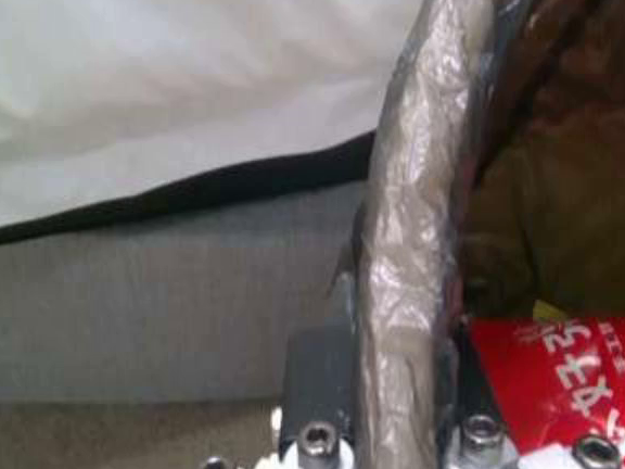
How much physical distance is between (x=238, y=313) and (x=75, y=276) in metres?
0.122

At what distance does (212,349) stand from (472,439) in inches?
14.82

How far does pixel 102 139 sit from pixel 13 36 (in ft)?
0.189

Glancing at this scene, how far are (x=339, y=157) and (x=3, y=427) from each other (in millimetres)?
359

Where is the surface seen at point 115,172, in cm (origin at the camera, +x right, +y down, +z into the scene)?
(-10.8, -2.5, 29.6)

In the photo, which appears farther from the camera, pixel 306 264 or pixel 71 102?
pixel 306 264

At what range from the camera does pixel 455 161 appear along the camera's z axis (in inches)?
4.03

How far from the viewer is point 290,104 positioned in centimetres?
30.6

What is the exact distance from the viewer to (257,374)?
1.574 ft

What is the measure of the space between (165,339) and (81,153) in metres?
0.185

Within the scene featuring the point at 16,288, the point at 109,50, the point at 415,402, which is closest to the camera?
the point at 415,402

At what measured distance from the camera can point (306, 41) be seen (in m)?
0.277

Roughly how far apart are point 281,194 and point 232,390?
0.175m

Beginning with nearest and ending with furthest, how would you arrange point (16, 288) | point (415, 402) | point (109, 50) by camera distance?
1. point (415, 402)
2. point (109, 50)
3. point (16, 288)

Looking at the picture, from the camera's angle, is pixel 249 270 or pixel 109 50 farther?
pixel 249 270

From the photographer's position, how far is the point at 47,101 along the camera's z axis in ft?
0.820

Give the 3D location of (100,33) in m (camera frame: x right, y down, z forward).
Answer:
(-0.094, -0.067, 0.243)

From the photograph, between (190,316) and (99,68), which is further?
(190,316)

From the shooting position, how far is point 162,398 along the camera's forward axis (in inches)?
19.15

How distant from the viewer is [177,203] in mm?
368

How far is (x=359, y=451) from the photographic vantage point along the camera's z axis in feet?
0.304

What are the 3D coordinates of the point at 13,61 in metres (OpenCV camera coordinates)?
(-0.129, -0.056, 0.235)

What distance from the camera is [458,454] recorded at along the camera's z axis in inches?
3.79
